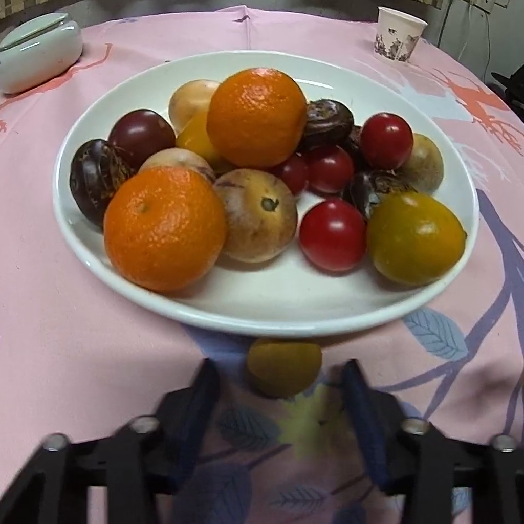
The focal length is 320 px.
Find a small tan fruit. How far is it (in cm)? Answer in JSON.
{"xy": [260, 208], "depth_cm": 12.3}
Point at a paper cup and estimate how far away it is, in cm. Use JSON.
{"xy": [399, 30], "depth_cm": 29.8}
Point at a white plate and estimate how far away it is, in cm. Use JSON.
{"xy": [280, 298], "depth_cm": 13.9}
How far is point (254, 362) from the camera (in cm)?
11.2
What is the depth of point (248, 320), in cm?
10.2
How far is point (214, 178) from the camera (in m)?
0.137
